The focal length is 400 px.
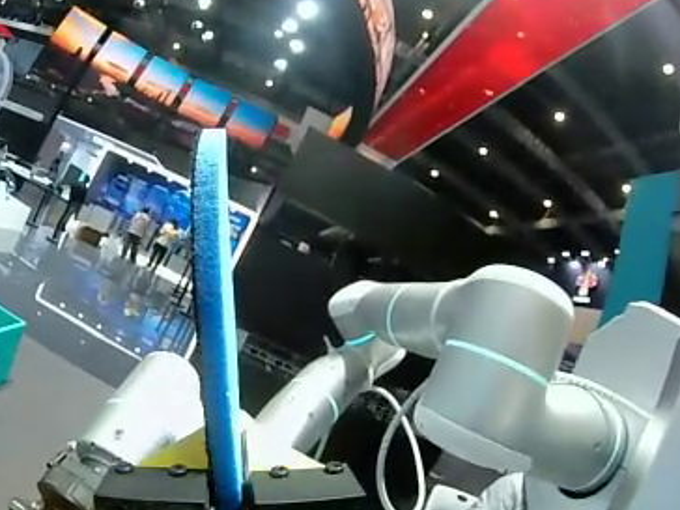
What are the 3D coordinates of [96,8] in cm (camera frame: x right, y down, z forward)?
(-371.6, -430.2, 473.9)

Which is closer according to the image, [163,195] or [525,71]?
[525,71]

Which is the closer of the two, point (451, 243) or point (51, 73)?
point (451, 243)

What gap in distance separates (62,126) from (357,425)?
579.3 cm

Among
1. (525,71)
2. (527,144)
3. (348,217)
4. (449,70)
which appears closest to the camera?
(348,217)

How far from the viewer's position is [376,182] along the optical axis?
2459 millimetres

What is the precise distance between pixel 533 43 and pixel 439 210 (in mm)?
1831

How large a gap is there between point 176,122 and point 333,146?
14.139 ft

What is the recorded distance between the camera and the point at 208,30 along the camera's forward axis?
5.130 metres

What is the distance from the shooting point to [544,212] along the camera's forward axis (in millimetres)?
6097

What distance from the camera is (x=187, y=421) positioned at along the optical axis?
0.438m

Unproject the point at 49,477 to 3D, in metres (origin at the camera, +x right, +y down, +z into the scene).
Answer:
(-0.259, 0.209, 0.250)

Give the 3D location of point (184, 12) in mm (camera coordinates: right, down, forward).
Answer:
(-2102, -3755, 4842)

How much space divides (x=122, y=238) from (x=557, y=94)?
6.197 m

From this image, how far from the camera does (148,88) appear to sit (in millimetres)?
5436

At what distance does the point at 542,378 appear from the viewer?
32.2cm

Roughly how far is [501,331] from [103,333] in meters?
3.836

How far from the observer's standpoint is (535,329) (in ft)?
1.066

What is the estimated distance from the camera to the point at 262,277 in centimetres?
244.4

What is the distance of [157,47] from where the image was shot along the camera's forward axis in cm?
547.1

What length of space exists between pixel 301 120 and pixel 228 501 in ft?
21.438

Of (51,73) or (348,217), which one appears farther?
(51,73)

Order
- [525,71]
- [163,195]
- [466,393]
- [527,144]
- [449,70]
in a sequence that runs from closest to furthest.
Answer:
1. [466,393]
2. [525,71]
3. [449,70]
4. [527,144]
5. [163,195]
